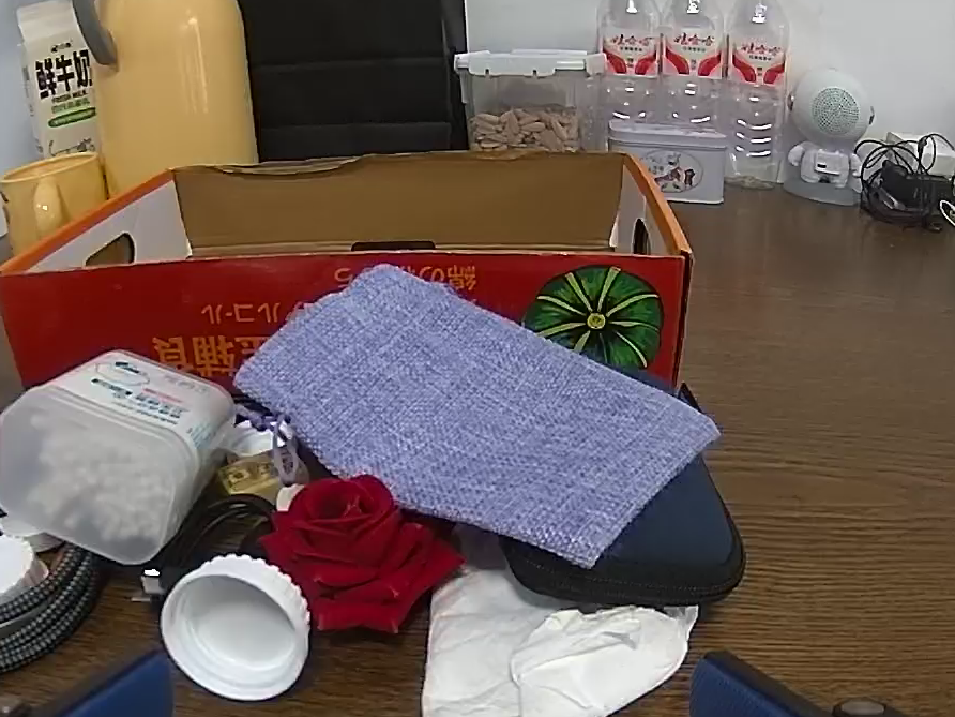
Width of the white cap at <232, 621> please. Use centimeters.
About 4.1 cm
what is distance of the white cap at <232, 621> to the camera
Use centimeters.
About 21.3 cm
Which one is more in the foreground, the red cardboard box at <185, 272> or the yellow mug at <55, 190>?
The red cardboard box
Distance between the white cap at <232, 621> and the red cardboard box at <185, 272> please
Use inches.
About 7.1 in
